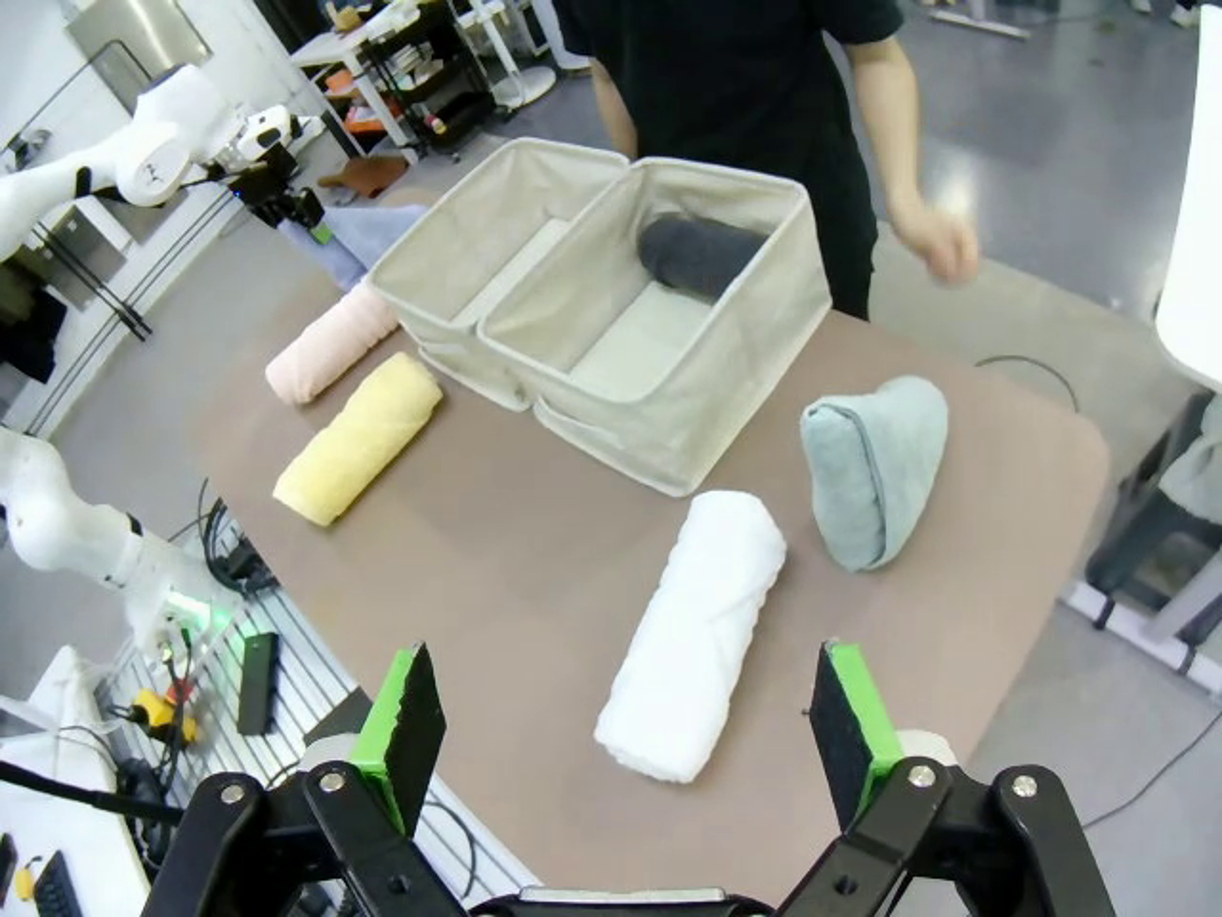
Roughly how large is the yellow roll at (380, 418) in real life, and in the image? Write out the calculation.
Actual size ~ 21.6 cm
Edge pixels: (298, 511), (425, 368)
Size in the image = sqrt((425 - 298)**2 + (511 - 368)**2) = 191 px
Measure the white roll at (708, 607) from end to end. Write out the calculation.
Actual size ~ 21.9 cm
Edge pixels: (640, 770), (755, 497)
Size in the image = sqrt((755 - 640)**2 + (770 - 497)**2) = 296 px
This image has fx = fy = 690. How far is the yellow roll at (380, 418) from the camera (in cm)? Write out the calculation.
Distance = focal length * actual size / size in the image = 690 * 21.6 / 191 = 78.0 cm
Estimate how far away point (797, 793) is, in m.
0.468
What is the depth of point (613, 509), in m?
0.652
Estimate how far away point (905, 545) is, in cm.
53.7
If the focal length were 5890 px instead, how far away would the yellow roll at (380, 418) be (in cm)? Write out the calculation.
Distance = focal length * actual size / size in the image = 5890 * 21.6 / 191 = 666.1 cm
